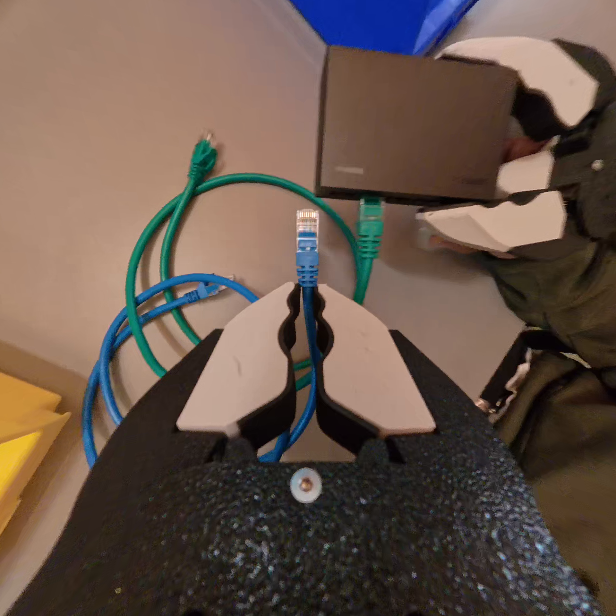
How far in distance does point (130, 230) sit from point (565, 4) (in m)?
0.511

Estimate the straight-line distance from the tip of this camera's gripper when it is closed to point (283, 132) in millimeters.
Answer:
163

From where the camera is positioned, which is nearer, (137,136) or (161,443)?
(161,443)

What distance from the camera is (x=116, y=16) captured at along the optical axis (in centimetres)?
19.3

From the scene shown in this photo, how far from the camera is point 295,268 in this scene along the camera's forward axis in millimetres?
228

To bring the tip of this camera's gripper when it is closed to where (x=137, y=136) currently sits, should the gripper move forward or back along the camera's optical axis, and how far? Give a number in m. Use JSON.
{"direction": "forward", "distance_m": 0.055}

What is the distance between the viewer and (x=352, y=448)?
0.072m

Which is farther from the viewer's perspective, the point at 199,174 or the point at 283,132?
the point at 283,132

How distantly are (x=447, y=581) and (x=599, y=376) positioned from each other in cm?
43.1

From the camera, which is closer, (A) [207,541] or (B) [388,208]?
(A) [207,541]

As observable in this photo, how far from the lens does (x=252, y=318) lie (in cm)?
10.0

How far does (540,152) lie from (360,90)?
134 millimetres

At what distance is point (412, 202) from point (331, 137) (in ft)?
0.187

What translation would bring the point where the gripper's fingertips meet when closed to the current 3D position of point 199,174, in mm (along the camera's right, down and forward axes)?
(-84, -93, 57)

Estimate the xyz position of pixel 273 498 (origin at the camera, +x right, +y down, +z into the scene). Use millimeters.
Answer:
(-6, 35, 47)

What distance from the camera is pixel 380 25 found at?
7.20 inches

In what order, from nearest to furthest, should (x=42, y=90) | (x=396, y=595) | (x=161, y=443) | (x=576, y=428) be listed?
(x=396, y=595) → (x=161, y=443) → (x=42, y=90) → (x=576, y=428)

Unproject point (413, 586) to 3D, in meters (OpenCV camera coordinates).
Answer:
(0.016, 0.041, 0.038)

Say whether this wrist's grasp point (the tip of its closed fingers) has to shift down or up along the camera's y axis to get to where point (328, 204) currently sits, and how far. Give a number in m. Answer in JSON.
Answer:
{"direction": "up", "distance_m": 0.083}

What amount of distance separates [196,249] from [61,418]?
141mm

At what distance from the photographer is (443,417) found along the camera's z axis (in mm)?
65

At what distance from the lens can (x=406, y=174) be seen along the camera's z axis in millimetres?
114

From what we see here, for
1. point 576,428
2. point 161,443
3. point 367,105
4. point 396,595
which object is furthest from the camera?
point 576,428

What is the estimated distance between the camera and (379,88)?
0.106 meters

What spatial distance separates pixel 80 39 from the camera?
0.617ft

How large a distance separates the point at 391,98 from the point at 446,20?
0.177m

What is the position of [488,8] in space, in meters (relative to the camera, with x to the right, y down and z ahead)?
(0.185, -0.307, 0.265)
